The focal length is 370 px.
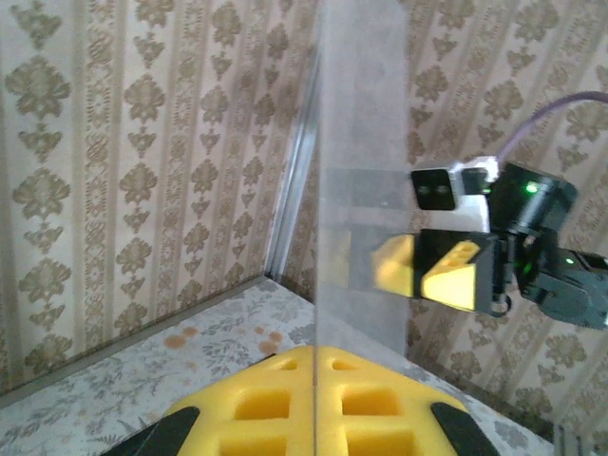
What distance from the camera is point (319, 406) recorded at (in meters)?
0.063

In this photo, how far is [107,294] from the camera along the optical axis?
63.6 centimetres

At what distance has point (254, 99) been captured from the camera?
744 millimetres

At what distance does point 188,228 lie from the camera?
2.412 ft

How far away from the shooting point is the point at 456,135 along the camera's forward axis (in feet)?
2.425

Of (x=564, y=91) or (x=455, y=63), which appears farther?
(x=455, y=63)

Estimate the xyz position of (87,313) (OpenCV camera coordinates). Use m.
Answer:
(-0.369, 0.142, 0.616)

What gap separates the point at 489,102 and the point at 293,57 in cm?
40.8

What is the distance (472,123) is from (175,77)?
55.1cm

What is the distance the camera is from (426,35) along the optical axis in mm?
733

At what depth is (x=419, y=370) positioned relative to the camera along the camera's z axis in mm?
792

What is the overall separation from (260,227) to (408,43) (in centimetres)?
53.7

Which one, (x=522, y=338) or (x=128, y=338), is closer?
(x=128, y=338)

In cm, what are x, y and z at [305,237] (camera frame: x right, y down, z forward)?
(-0.5, 2.5, 98.9)

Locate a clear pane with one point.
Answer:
[361,114]

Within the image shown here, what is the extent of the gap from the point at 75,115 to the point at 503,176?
52.1 centimetres

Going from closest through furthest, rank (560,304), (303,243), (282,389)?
(282,389)
(560,304)
(303,243)

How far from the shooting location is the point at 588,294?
1.126 ft
